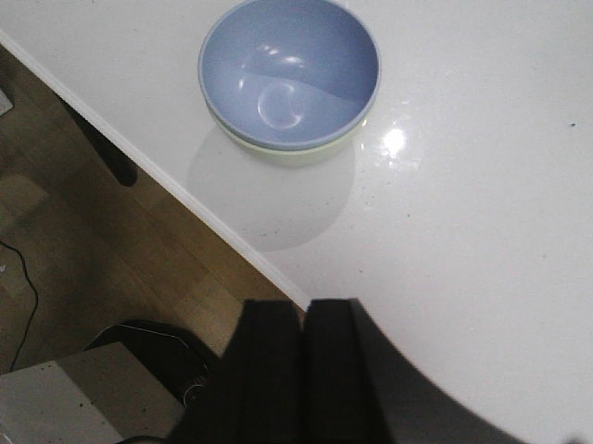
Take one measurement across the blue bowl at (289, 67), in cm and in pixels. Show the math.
Physical size ~ 13.2 cm
Edges: (199, 75), (378, 75)
Apparent size = 378 - 199 = 179 px
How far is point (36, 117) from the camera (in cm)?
134.6
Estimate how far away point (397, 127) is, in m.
0.398
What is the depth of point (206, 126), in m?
0.404
